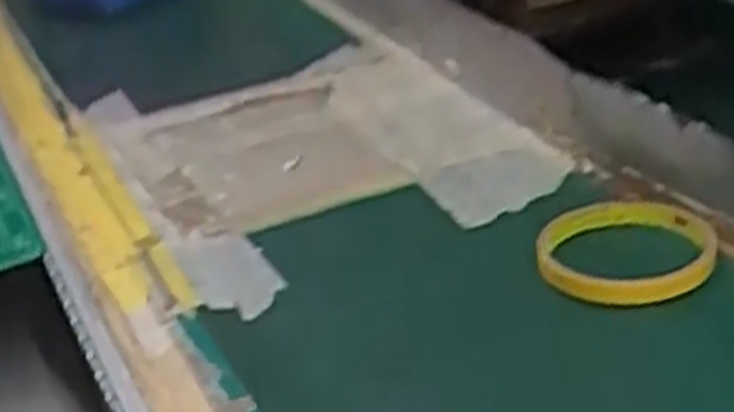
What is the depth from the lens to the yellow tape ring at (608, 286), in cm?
54.6
